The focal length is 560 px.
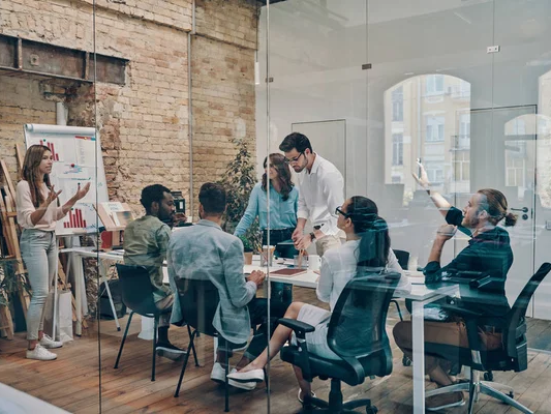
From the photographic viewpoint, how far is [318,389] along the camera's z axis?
112 inches

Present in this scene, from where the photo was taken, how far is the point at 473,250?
2.39m

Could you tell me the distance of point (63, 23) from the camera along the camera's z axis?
156 inches

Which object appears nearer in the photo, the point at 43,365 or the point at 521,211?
the point at 521,211

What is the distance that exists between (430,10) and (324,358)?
1710 mm

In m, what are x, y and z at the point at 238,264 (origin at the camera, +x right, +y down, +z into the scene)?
(-0.21, 0.32, 3.15)

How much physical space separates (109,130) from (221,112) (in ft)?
2.99

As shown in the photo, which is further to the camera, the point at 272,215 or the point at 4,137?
the point at 4,137

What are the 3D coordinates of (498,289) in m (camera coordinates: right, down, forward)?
(0.93, 0.34, 2.35)

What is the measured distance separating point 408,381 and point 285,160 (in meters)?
1.22

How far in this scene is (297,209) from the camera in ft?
9.39

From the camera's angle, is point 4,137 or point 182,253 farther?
point 4,137

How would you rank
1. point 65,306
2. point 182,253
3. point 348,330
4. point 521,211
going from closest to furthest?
point 521,211 → point 348,330 → point 182,253 → point 65,306

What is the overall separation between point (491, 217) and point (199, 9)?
6.82ft

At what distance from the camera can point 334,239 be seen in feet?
8.98

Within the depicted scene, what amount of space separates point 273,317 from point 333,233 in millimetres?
638

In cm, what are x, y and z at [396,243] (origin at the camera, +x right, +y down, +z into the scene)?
(55, 17, 255)

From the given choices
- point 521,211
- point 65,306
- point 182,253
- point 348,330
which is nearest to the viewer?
point 521,211

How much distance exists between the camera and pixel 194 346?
11.0 feet

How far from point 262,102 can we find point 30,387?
8.99 ft

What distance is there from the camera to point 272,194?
298 centimetres

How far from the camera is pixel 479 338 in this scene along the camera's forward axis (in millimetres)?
2432

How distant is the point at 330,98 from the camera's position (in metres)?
2.69
